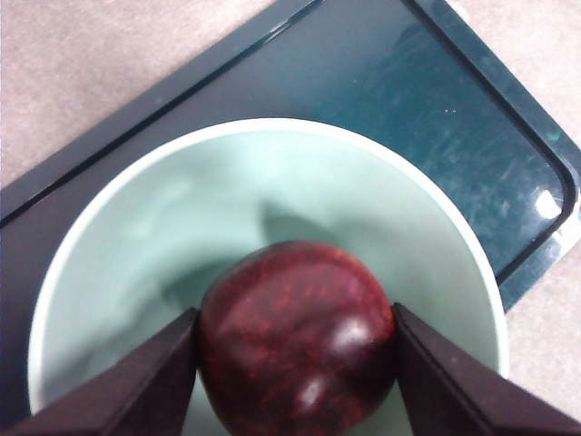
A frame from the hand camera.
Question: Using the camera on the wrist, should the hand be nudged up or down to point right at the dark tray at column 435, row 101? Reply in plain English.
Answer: Move the hand up.

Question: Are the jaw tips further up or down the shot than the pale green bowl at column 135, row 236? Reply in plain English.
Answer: The jaw tips are further down in the shot.

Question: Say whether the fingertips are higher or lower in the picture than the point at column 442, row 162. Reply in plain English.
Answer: In the picture, the fingertips appear lower than the point at column 442, row 162.

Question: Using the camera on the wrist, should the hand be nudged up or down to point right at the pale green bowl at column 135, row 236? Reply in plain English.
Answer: Move the hand up.

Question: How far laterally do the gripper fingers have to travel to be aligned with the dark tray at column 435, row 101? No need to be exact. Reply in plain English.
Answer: About 6 cm to the right, I think.

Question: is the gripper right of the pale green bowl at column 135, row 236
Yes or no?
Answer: yes

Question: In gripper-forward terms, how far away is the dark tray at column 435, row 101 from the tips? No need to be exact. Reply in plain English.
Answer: Around 9 cm forward.

